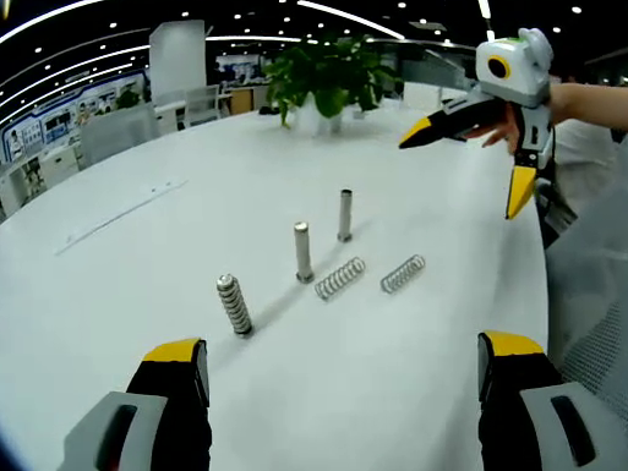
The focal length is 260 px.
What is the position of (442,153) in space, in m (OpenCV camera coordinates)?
(0.318, -0.203, 0.570)

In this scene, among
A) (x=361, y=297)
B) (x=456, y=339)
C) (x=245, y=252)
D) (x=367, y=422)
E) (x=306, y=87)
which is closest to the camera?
(x=367, y=422)

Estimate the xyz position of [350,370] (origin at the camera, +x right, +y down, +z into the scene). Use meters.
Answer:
(0.024, 0.096, 0.167)

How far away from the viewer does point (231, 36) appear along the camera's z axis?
454.8 cm

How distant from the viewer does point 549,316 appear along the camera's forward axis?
181mm

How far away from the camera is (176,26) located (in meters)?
3.29

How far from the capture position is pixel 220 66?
479.6 centimetres

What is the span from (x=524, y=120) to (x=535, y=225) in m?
0.21

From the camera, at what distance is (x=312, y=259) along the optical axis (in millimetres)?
269

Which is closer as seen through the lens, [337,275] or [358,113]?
[337,275]

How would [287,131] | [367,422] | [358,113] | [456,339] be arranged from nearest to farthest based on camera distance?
[367,422]
[456,339]
[287,131]
[358,113]

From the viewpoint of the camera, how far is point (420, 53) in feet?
14.32

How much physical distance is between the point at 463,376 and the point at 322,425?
0.11 meters

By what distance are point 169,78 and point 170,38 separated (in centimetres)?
87.7

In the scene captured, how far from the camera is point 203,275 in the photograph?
25.1 centimetres

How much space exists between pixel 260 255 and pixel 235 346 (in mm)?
114

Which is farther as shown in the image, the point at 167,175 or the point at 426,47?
the point at 426,47

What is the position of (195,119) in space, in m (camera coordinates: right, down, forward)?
(-1.381, -1.285, 2.534)

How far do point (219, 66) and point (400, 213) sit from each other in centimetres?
628.7

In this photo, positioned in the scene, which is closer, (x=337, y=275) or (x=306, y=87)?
(x=337, y=275)

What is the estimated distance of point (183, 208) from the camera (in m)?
0.37

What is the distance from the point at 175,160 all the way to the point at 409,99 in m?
1.26

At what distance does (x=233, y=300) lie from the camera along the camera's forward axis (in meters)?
0.17
